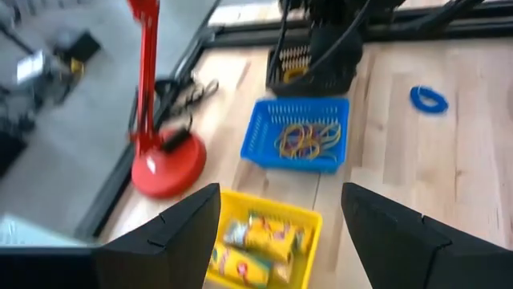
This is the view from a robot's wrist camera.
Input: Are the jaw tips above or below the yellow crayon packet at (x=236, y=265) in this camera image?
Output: above
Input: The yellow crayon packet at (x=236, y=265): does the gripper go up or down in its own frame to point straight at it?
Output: down
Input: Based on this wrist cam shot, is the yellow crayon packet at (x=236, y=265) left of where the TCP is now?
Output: yes
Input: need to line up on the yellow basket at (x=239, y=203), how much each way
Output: 1.5 inches left / 5.9 inches down
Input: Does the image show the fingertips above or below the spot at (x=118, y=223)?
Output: above
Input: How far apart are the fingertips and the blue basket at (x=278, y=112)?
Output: 13.8 inches
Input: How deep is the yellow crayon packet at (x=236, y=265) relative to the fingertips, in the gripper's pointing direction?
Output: 6.1 inches
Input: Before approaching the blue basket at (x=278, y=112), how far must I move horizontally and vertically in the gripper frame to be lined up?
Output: 0.9 inches right / 1.7 inches down
